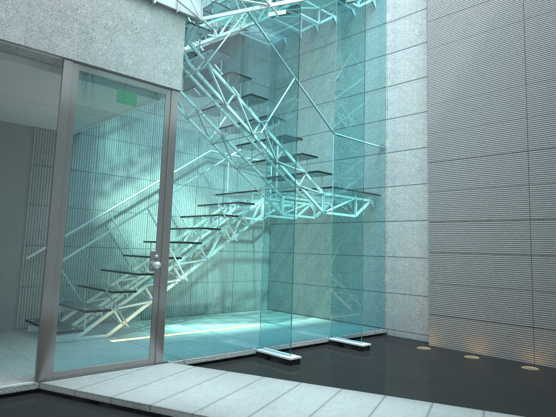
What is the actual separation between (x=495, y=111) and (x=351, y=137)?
138 centimetres

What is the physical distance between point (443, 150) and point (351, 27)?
5.26ft

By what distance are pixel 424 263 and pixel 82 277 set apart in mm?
3496

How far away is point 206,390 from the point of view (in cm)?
286

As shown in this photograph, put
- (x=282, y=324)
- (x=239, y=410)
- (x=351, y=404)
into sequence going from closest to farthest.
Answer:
1. (x=239, y=410)
2. (x=351, y=404)
3. (x=282, y=324)

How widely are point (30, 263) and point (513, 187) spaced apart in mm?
4672

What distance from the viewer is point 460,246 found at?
15.5ft

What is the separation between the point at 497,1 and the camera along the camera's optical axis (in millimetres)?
4695

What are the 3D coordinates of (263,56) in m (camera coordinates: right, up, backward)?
(-0.14, 1.24, -4.40)

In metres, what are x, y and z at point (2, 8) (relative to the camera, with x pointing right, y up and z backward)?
(-1.66, 1.11, -2.90)

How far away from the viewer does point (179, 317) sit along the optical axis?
363 centimetres

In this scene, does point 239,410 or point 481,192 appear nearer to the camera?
point 239,410

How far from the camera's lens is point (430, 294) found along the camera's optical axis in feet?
16.0

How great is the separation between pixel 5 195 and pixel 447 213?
436 centimetres

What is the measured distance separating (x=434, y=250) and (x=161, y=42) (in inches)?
129

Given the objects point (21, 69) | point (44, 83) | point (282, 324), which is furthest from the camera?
point (282, 324)

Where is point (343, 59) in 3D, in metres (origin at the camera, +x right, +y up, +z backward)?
(0.69, 1.39, -5.04)

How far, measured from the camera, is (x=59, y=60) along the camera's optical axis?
10.5 ft

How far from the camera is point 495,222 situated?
4485mm

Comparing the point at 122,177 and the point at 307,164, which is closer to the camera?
the point at 122,177

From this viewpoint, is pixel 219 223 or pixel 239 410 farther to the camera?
pixel 219 223

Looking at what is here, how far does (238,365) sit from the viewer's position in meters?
3.76

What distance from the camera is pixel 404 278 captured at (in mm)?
5322
